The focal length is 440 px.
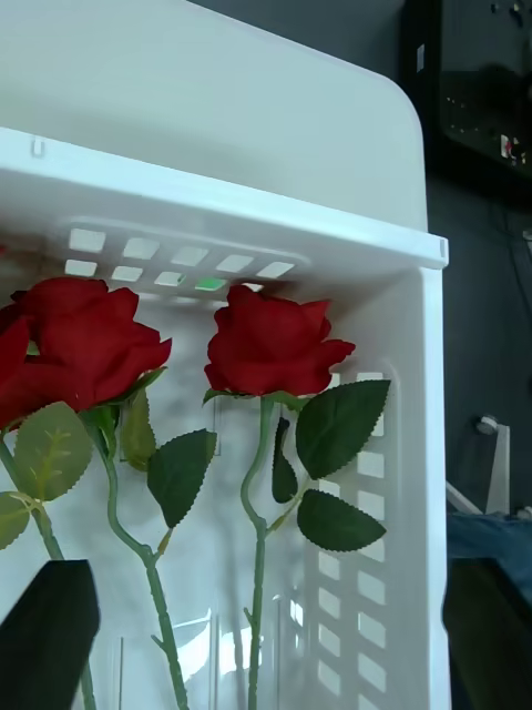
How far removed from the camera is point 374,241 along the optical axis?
0.22m

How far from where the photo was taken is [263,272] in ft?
0.83

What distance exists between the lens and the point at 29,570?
0.24m

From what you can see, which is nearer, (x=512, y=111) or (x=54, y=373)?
(x=54, y=373)

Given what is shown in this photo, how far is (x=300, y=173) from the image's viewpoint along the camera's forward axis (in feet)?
1.12

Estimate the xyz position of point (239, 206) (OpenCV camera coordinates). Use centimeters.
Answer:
(-0.9, -6.5, 18.9)

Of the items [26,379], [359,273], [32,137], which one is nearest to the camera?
[32,137]

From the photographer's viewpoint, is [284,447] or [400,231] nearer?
[400,231]

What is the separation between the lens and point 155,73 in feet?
0.96

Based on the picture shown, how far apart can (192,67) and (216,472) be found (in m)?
0.28

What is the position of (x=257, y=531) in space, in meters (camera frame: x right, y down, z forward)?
(-0.002, 0.117, 0.289)

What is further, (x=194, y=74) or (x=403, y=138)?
(x=403, y=138)

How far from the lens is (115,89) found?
0.28 meters

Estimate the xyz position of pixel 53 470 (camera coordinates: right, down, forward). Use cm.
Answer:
(-9.0, 5.0, 18.9)

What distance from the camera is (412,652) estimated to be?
0.780 ft

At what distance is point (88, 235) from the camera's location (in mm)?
201

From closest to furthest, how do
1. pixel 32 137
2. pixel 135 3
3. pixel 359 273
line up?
pixel 32 137 < pixel 359 273 < pixel 135 3

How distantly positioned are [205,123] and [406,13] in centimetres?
161.2

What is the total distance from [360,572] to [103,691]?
0.546 ft

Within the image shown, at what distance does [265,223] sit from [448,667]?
0.824 feet

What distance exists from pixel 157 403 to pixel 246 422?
0.06 metres

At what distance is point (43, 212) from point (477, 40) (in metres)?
1.71

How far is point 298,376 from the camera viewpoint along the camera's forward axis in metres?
0.24
